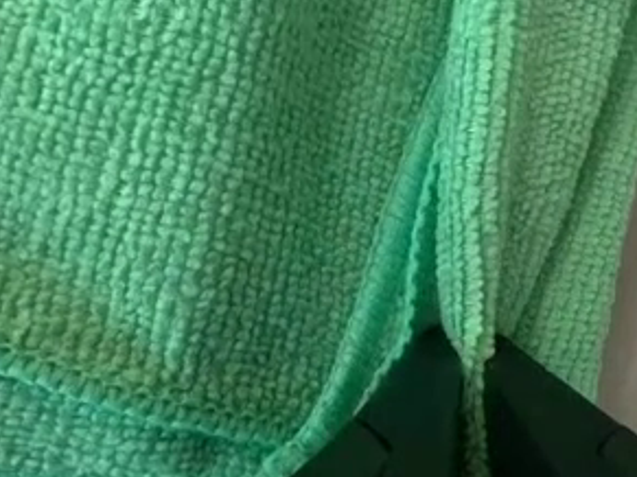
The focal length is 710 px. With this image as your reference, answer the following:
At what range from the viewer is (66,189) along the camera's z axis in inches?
3.61

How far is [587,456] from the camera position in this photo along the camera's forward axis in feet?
0.211

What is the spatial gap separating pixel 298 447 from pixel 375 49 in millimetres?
58

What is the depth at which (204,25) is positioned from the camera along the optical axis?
0.303 feet

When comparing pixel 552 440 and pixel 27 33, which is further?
pixel 27 33

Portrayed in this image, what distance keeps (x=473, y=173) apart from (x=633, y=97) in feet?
0.123

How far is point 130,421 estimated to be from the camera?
0.306ft

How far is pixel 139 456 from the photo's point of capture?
0.095 m

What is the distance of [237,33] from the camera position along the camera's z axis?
0.093 meters

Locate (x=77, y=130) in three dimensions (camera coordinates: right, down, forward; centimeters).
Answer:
(-2.9, -1.3, 9.2)

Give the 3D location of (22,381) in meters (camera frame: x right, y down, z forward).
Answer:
(-0.035, 0.017, 0.091)

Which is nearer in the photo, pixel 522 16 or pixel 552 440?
pixel 552 440

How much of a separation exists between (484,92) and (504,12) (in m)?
0.012

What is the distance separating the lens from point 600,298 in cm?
10.6

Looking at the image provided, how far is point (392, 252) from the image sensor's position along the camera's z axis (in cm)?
10.1

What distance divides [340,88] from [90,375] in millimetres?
50

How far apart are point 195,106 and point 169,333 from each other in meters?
0.029

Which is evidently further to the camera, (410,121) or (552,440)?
(410,121)

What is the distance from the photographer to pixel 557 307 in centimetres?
10.5

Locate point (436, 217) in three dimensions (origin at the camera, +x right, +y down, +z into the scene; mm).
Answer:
(17, -3, 98)
